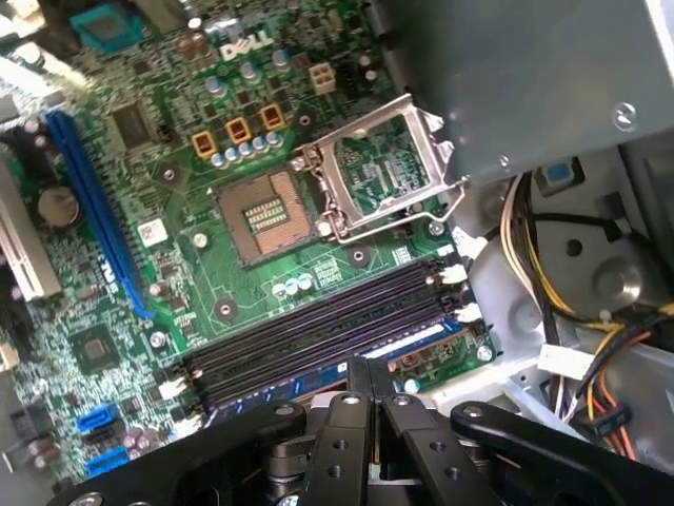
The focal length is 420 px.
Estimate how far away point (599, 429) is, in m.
0.199
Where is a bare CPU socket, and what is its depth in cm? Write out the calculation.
Position in the image: (262, 216)
Endpoints: (250, 180), (279, 252)
Size in the image = √((279 − 250)² + (252 − 180)²) = 78 px
True size ≈ 3.9 cm
Depth = focal length × true size / size in the image = 420 × 3.9 / 78 = 21.0 cm
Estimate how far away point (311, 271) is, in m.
0.218
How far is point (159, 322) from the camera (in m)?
0.218
